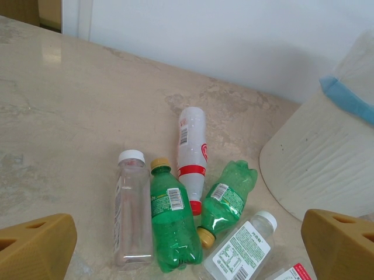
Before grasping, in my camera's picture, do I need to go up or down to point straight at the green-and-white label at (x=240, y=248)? Down.
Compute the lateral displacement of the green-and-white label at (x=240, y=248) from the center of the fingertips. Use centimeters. 7.9 centimetres right.
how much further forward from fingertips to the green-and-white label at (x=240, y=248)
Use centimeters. 15.6 centimetres.
